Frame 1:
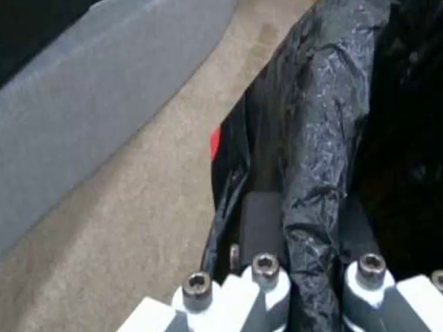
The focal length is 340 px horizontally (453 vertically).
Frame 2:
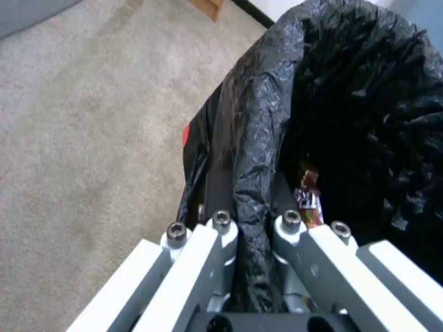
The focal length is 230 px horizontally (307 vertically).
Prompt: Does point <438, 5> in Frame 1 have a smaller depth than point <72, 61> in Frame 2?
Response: Yes

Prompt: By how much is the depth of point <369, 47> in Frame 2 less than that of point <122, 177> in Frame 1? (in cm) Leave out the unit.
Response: 42.7

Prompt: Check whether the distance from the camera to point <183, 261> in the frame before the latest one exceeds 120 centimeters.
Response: No

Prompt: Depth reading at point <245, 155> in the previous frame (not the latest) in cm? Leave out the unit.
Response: 16.2

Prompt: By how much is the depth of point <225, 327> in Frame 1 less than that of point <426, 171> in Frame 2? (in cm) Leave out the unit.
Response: 11.4

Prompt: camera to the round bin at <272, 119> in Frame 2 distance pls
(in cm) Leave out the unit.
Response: 10.8

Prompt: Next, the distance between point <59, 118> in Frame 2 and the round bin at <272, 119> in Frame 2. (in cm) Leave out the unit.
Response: 51.4

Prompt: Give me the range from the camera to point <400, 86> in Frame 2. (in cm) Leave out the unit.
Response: 18.0

